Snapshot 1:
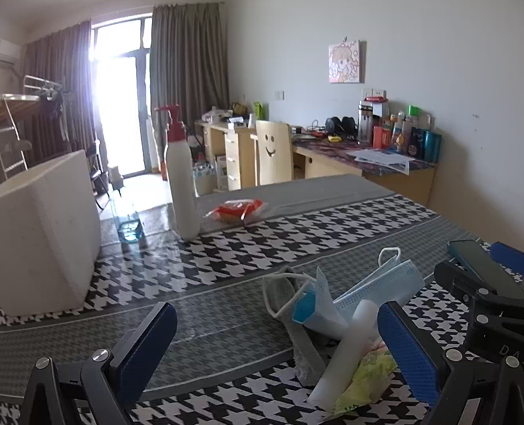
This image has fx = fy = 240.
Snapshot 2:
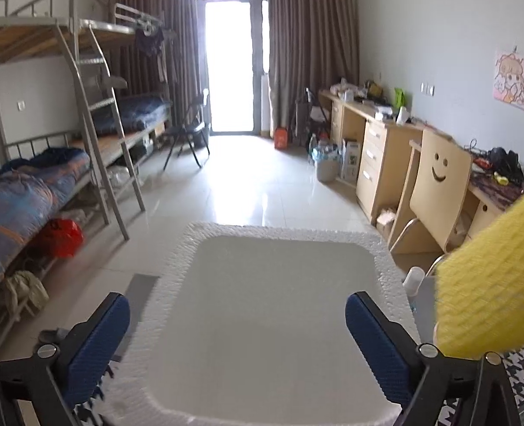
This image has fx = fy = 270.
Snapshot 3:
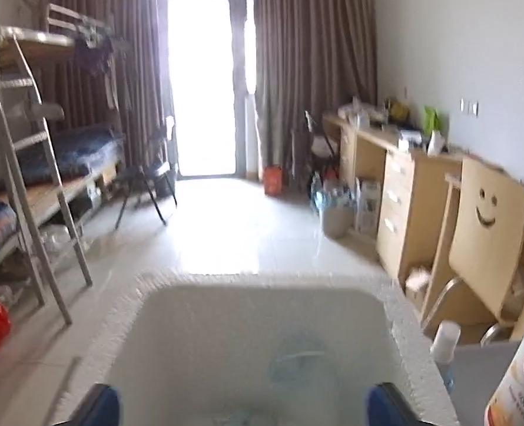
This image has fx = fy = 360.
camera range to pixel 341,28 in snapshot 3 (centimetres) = 320.3
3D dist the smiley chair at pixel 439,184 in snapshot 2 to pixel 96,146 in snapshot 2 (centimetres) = 174.0
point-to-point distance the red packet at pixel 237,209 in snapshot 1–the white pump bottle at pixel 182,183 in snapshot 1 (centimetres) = 10.7
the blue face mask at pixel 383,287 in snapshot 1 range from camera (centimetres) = 19.8
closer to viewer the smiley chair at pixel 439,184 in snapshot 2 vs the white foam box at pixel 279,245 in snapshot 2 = white foam box
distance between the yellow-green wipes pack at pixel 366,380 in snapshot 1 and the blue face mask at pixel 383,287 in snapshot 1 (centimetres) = 9.8
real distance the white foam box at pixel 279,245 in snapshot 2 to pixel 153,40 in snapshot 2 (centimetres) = 268.4
